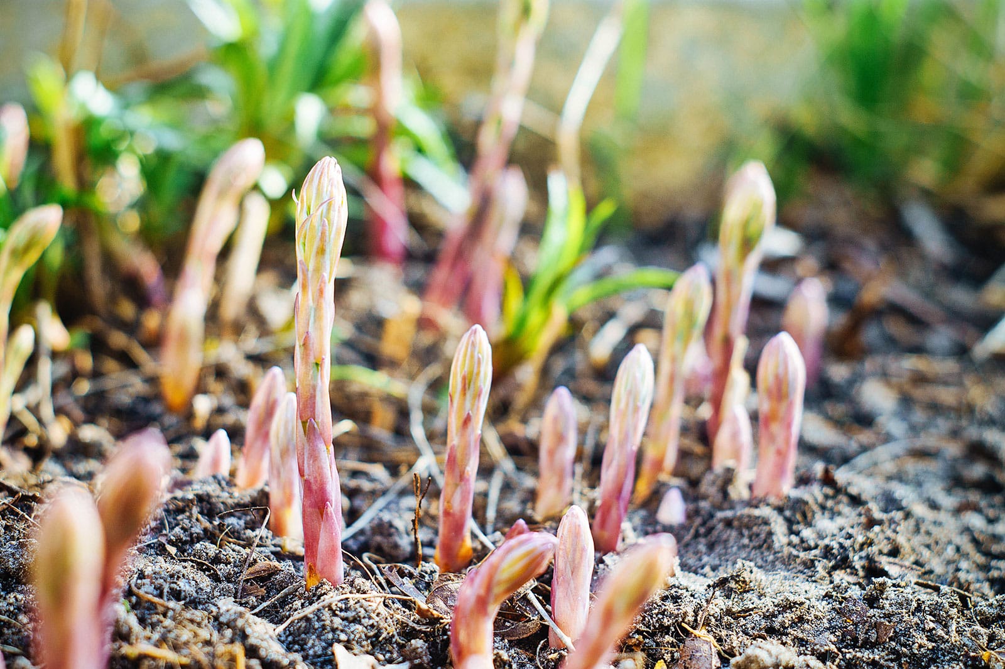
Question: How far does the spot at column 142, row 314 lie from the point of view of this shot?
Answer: About 0.503 meters

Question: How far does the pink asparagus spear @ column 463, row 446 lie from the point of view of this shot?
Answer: About 0.337 meters

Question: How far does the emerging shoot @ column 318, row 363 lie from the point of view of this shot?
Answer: About 0.316 meters

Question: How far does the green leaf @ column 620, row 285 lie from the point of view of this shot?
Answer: About 0.447 meters

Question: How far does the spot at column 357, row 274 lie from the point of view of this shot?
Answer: About 0.543 meters

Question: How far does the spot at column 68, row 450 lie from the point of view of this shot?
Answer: About 0.415 meters

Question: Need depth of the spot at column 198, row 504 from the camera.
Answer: About 0.359 meters

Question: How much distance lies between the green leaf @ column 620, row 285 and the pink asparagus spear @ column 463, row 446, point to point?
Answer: About 0.138 meters

